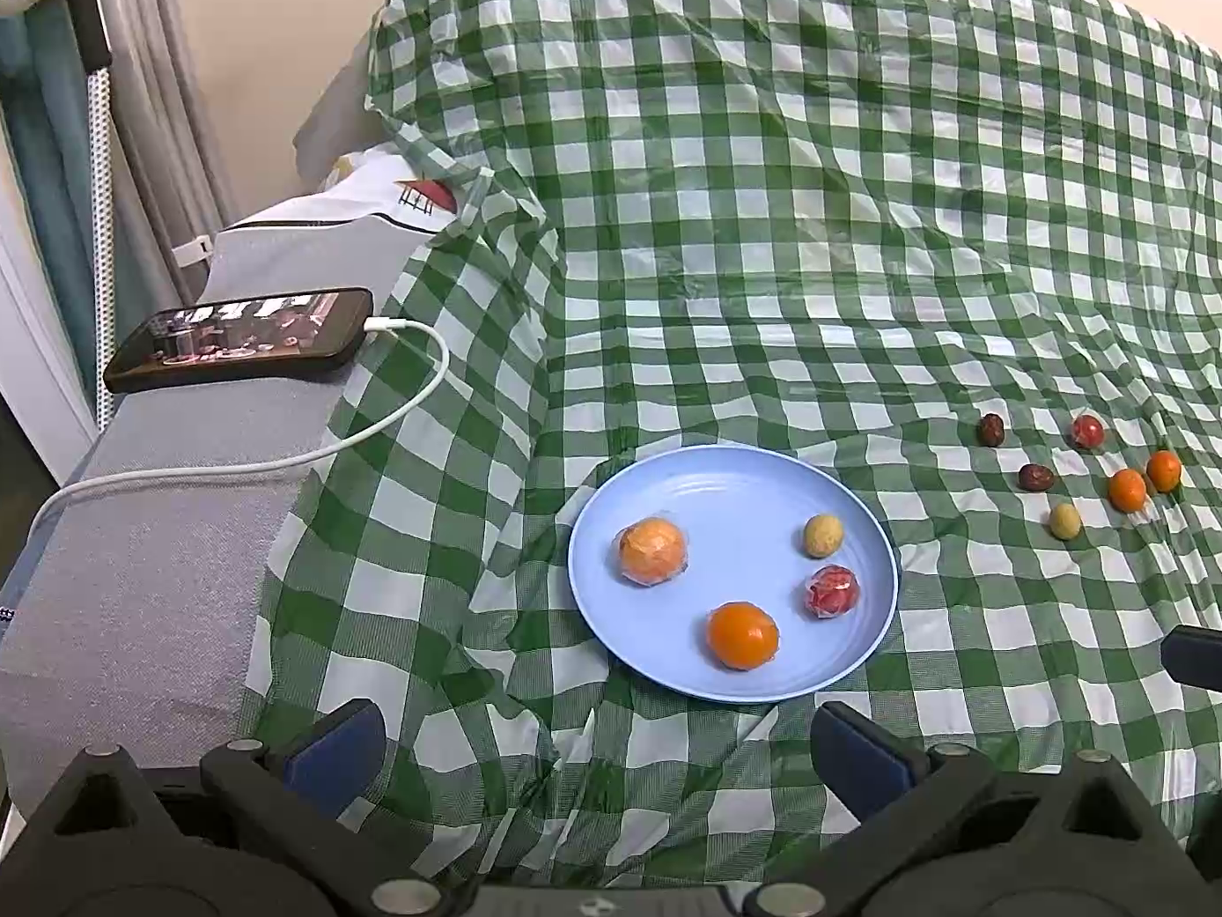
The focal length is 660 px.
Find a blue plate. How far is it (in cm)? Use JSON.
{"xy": [741, 506], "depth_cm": 43.6}
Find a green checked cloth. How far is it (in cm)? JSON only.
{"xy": [829, 211], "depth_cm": 59.6}
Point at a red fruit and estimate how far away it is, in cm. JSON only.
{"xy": [834, 589], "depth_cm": 36.2}
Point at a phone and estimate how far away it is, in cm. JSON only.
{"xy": [286, 335], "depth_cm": 31.5}
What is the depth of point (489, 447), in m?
0.400
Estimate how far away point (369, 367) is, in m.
0.345
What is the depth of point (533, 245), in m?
0.576
